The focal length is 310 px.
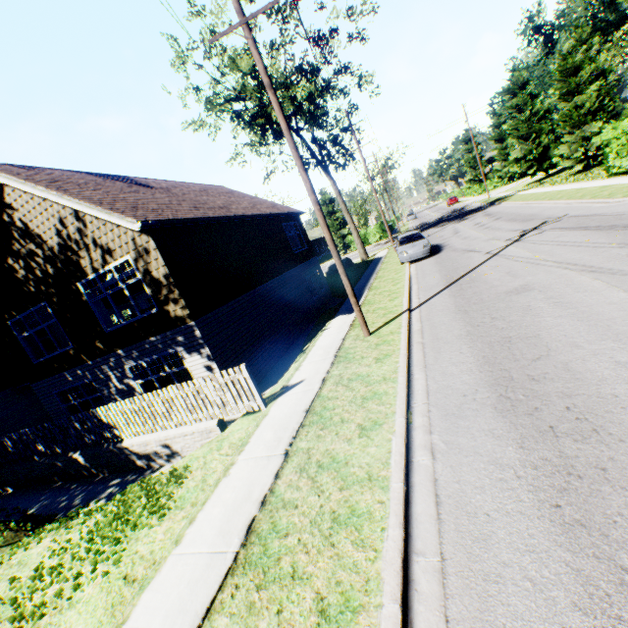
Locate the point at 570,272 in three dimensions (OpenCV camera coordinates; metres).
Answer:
(6.78, -1.10, 8.30)

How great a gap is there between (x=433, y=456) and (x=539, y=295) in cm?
570

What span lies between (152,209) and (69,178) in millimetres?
4338

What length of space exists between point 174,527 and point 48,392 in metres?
13.4

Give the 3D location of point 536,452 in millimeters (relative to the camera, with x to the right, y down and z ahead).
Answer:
(2646, 1653, 3738)

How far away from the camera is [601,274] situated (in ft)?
24.5

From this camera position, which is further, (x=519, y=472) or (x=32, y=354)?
(x=32, y=354)

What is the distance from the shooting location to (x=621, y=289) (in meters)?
6.42

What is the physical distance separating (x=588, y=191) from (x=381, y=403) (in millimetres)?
20116

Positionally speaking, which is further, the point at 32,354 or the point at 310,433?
the point at 32,354

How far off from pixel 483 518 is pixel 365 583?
1.37m

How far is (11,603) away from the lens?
4855 millimetres

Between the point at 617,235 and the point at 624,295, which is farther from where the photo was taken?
the point at 617,235

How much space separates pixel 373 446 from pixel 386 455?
317 millimetres

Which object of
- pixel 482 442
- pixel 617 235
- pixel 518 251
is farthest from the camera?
pixel 518 251

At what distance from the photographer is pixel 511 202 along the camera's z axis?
27000mm

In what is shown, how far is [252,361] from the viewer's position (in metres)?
13.0

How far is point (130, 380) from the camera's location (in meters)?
12.5

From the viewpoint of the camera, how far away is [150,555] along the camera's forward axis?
185 inches

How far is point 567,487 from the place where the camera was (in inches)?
127

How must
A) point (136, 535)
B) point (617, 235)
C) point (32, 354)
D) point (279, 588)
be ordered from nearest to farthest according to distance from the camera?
point (279, 588) < point (136, 535) < point (617, 235) < point (32, 354)

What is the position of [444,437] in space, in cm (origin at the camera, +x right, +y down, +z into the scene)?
(191, 179, 457)

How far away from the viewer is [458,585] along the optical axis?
111 inches
